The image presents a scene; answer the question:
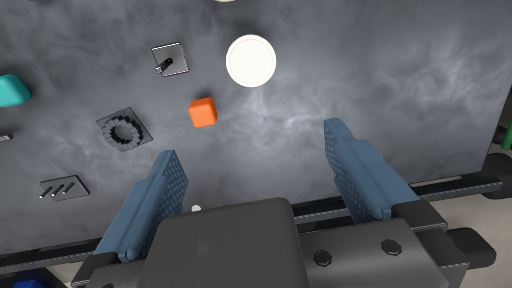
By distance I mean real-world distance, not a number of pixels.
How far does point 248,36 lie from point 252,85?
0.076 meters

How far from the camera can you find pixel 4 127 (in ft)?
1.562

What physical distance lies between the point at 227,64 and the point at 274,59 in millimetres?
75

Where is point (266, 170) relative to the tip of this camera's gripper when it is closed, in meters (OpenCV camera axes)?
(0.027, 0.056, 0.400)

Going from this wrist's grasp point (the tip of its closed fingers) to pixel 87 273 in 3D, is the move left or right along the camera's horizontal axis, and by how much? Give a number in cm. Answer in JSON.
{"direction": "left", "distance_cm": 5.6}

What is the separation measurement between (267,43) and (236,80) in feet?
0.247

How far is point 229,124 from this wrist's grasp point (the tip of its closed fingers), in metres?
0.342

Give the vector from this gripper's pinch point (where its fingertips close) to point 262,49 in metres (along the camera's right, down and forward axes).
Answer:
(0.013, -0.153, 0.217)

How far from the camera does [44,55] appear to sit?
411 mm

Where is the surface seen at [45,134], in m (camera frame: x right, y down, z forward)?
(-0.426, -0.019, 0.488)

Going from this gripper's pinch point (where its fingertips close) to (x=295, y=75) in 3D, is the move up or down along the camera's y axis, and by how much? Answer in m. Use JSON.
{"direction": "up", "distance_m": 0.133}

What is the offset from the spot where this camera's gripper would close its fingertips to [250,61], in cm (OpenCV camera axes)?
(-0.6, -13.7, 22.6)

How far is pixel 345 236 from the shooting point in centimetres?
6.7

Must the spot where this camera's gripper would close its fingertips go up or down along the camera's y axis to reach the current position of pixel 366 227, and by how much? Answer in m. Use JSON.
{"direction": "down", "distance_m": 0.018}

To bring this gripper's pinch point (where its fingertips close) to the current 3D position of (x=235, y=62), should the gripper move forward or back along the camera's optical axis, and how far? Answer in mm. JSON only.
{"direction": "forward", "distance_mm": 226}

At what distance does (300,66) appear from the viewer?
439mm

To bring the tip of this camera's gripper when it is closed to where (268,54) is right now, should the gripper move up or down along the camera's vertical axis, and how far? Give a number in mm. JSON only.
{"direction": "up", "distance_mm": 147}

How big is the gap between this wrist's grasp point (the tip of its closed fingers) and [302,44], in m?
0.328

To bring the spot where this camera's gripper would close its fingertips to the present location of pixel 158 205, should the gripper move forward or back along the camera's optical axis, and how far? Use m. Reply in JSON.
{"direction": "back", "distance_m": 0.042}

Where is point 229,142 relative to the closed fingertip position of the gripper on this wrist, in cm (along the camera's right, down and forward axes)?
(-5.4, -0.9, 35.7)
